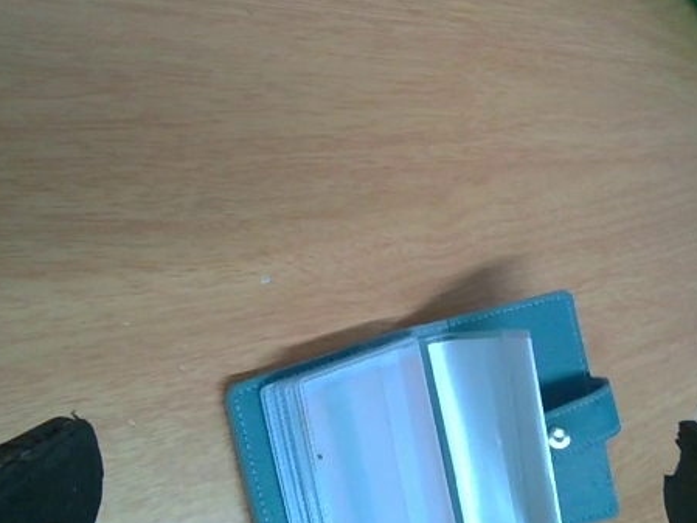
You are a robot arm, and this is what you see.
* **more distant of the surface at (528, 41) / the surface at (219, 207):** The surface at (528, 41)
* **the surface at (218, 259) observed depth:** 227 mm
* **est. distance the surface at (218, 259) to the surface at (345, 393):** 68 mm
* **the surface at (131, 55) depth estimate:** 217 mm
* **measured depth of the surface at (430, 472):** 245 mm
* **camera range to the surface at (311, 197):** 247 mm
* **the surface at (345, 393) depth value:** 228 mm
* **direct distance the surface at (311, 197)–the surface at (430, 472):** 121 mm
